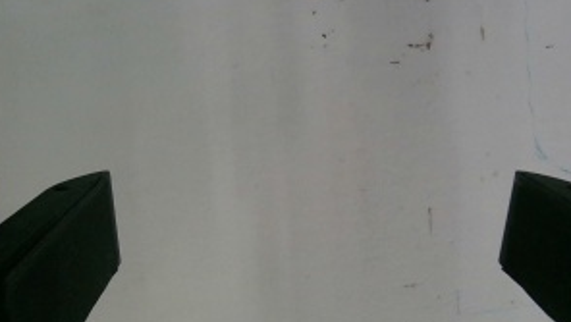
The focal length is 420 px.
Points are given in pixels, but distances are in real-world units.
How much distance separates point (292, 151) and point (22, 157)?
0.14 metres

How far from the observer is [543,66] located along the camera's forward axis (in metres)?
0.24

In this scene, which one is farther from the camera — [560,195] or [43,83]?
[43,83]

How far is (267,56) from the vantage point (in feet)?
0.74

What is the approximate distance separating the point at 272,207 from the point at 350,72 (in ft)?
0.28

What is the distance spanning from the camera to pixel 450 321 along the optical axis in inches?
9.65

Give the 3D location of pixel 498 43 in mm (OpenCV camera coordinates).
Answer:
(117, -65, 234)

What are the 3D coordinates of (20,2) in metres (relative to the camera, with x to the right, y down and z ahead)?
(-0.138, -0.083, 0.213)

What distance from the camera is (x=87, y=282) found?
82 mm

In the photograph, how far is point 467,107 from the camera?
0.24 metres

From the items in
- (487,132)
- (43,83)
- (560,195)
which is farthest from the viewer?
(487,132)

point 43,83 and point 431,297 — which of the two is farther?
point 431,297

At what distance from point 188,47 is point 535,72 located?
19.2cm

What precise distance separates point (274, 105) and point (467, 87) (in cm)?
10.7

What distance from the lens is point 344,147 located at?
0.23 meters

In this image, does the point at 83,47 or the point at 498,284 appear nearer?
the point at 83,47

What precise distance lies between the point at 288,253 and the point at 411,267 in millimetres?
71

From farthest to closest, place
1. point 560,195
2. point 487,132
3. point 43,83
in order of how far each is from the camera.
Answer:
point 487,132, point 43,83, point 560,195

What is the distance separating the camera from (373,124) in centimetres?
23.2

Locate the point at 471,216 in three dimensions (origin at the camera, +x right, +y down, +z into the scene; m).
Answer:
(0.106, 0.032, 0.241)

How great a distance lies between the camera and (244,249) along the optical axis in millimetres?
232

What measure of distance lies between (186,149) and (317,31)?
0.311 ft

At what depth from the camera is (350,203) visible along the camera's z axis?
235 mm
